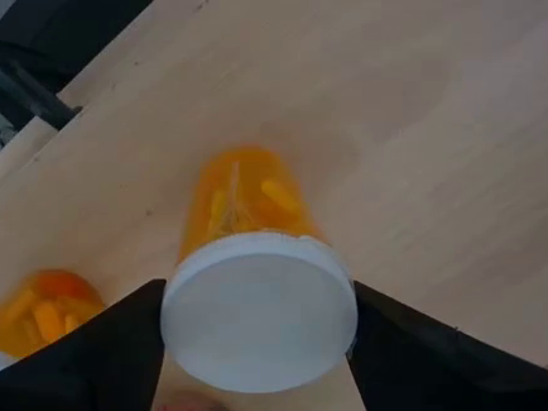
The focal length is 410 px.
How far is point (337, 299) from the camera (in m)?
0.089
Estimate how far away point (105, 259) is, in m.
0.161
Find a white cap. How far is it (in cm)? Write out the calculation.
Position in the image: (260, 309)
Opposite edges: (162, 312), (356, 312)
Apparent span = 356 - 162 = 194 px
Actual span ≈ 4.4 cm
Distance = focal length × actual span / apparent span = 410 × 4.4 / 194 = 9.3 cm
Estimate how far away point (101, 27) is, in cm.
57.9
